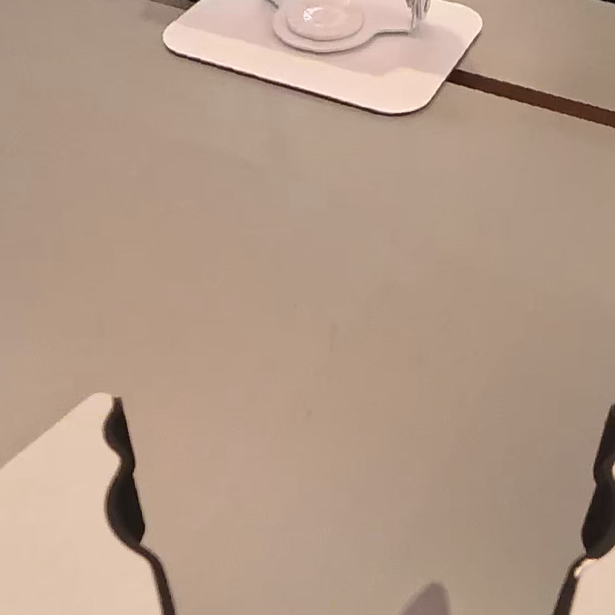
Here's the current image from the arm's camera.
- Depth estimate for the spot at pixel (424, 489), please. Give it in cm. Format: JSON
- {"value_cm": 26.6}
- Tell which is farther away: the spot at pixel (363, 339) or the spot at pixel (220, 198). Format: JSON
- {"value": "spot at pixel (220, 198)"}
- Given 10 cm, is the spot at pixel (414, 504) nearer the camera than that? Format: JSON
- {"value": false}
- With the spot at pixel (571, 443) as zero, what's the depth of the spot at pixel (113, 103), in cm? Format: JSON
- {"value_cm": 21.5}
